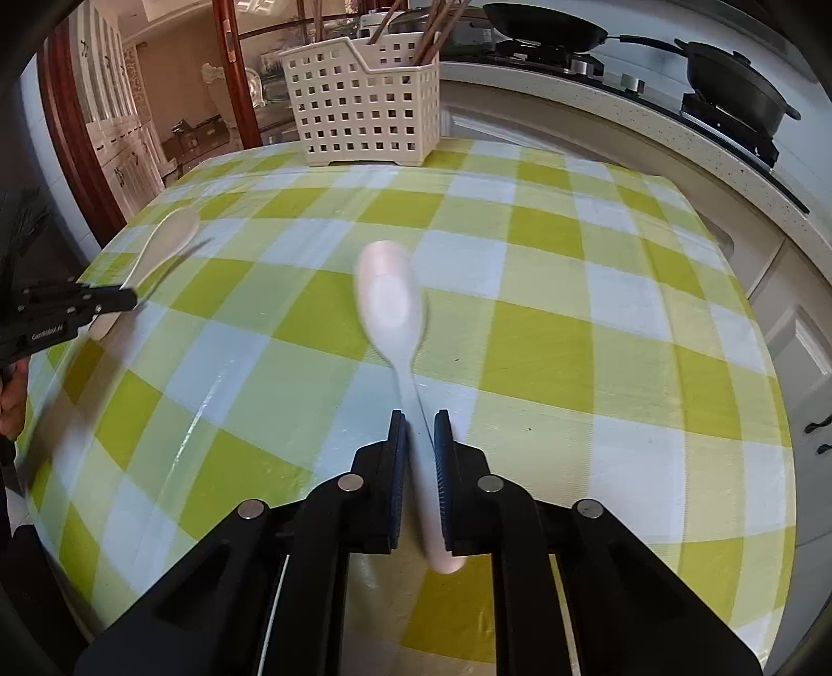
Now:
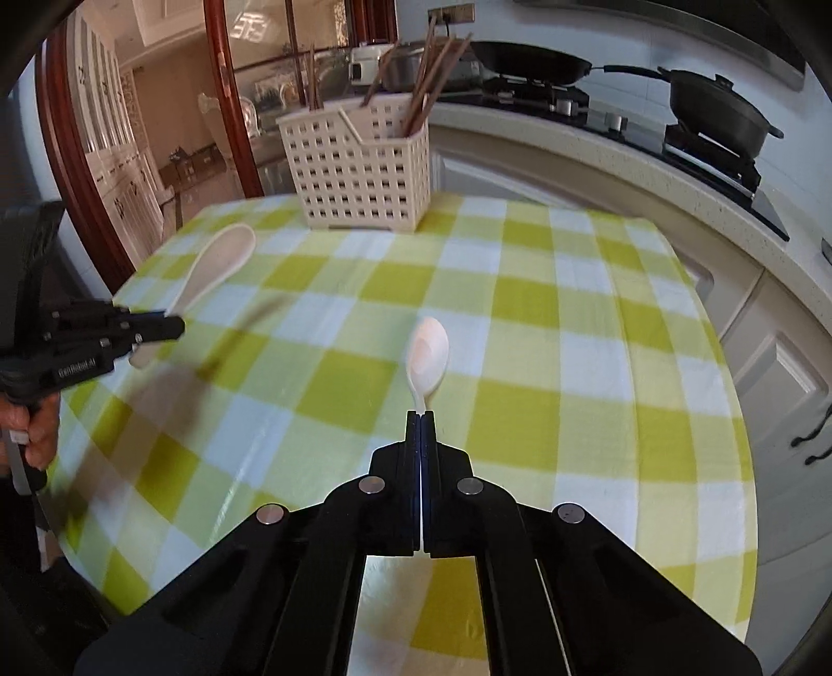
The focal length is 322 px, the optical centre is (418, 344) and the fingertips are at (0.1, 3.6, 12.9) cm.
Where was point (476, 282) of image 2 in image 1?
[489, 210]
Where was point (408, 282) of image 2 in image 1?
[413, 207]
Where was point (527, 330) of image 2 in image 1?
[548, 257]
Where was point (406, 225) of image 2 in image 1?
[413, 157]
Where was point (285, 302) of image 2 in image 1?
[275, 229]
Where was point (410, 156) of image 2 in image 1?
[419, 85]
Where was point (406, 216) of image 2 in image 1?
[413, 148]
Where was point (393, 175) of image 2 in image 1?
[401, 105]
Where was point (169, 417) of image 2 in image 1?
[138, 353]
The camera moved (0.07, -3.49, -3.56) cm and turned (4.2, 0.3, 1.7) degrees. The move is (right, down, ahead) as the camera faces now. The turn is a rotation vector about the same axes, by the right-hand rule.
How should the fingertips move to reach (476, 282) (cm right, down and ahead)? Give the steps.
Same point in image 1: (489, 210)
Lens distortion: too large to triangulate
Estimated depth: about 27.5 cm
Right of the camera: about 5.1 cm
Down from the camera: about -5.4 cm
Offset = (right, down, depth) - fingertips = (5.1, -5.4, 27.5) - (0.1, 3.6, 12.9) = (5.0, -9.0, 14.6) cm
Would closing now pinch that exact spot? no
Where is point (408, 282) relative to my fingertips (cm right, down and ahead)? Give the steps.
Same point in image 1: (413, 207)
Lens distortion: too large to triangulate
Estimated depth: about 27.9 cm
Right of the camera = (x - centre x) * depth / focal length = (408 - 418) * 27.9 / 322 = -0.9 cm
Down from the camera = (y - centre y) * depth / focal length = (282 - 344) * 27.9 / 322 = -5.4 cm
Offset = (right, down, depth) - fingertips = (-0.9, -5.4, 27.9) - (0.1, 3.6, 12.9) = (-1.0, -9.0, 15.0) cm
Would closing now pinch that exact spot? no
